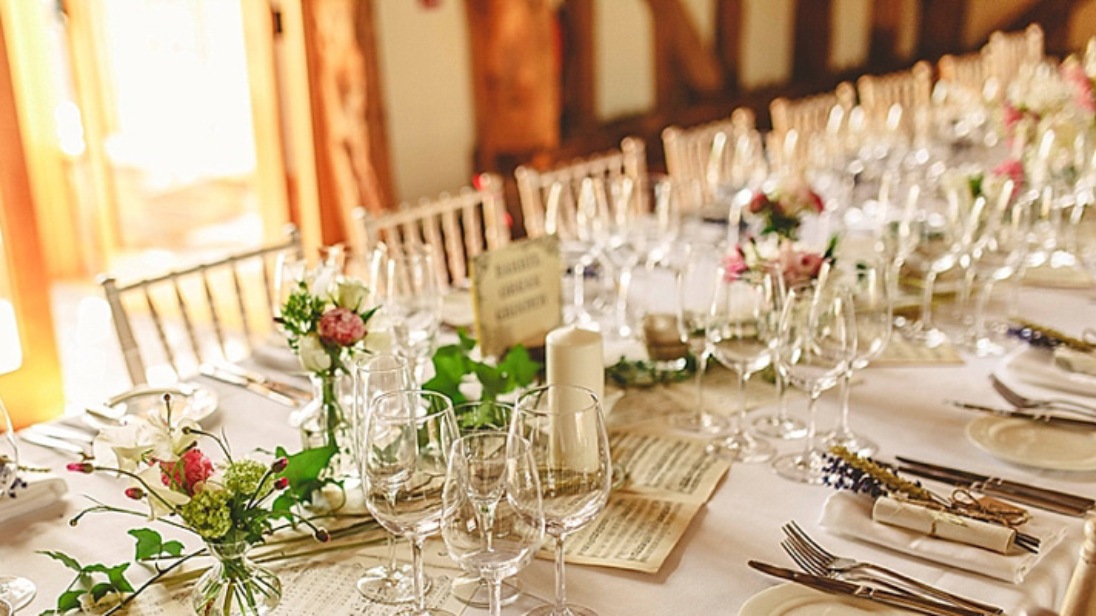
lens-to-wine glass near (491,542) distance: 130 cm.
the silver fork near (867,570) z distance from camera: 142 cm.
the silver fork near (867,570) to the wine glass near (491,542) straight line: 33 cm.
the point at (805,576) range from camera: 141 cm.
